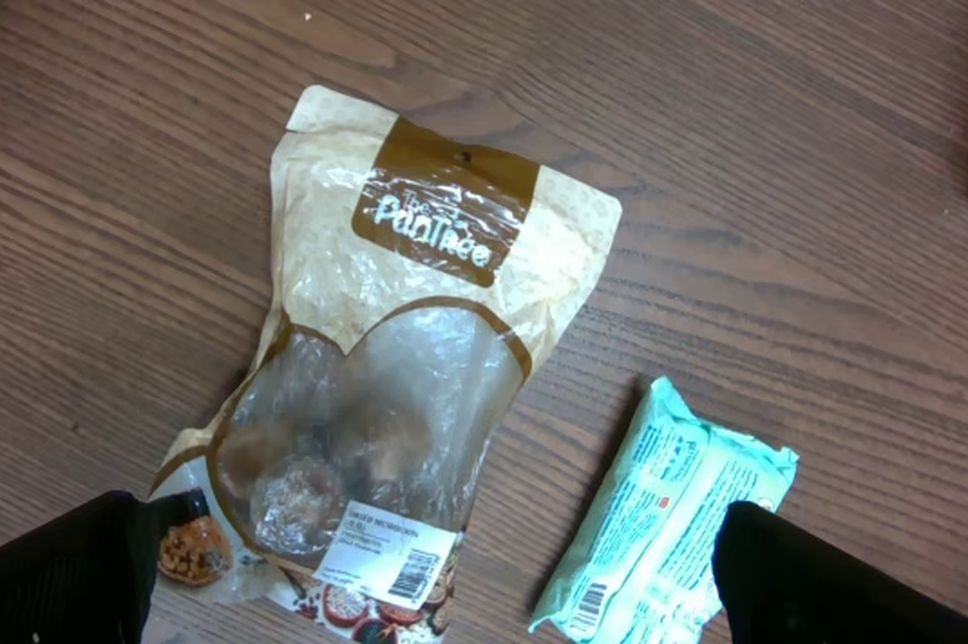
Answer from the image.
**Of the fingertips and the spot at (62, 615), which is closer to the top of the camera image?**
The fingertips are nearer the top of the camera image than the spot at (62, 615).

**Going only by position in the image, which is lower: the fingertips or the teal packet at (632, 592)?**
In the image, the teal packet at (632, 592) appears lower than the fingertips.

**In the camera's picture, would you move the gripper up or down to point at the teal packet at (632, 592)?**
Down from the camera's view.

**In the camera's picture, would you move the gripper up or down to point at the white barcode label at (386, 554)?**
Down from the camera's view.

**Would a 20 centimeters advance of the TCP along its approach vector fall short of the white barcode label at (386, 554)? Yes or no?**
No.

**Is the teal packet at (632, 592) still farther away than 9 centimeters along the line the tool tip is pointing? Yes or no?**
Yes.

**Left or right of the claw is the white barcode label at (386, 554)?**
Left!

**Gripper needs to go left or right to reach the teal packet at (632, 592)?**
Right, that's it.

